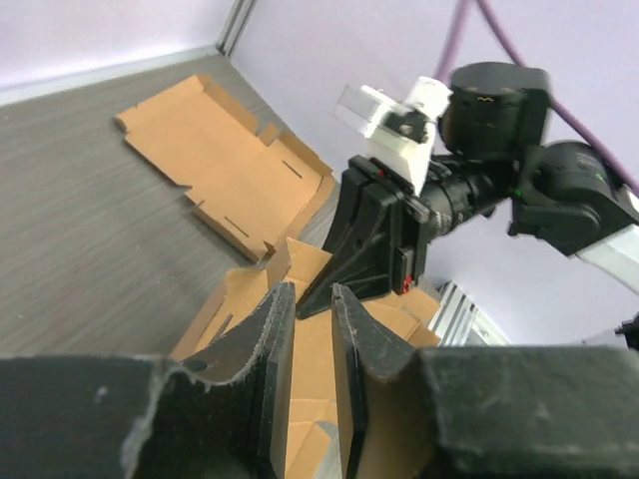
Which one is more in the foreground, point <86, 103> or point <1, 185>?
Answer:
point <1, 185>
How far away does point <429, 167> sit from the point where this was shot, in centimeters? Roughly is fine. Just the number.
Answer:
31
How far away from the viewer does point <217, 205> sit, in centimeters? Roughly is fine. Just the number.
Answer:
64
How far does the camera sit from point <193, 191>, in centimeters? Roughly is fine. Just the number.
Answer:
62
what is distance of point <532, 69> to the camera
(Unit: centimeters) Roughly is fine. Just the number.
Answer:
27
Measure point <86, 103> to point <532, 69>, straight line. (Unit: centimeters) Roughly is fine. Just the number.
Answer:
61
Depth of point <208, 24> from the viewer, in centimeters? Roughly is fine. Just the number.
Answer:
77
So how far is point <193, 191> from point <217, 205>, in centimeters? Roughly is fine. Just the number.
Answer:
4
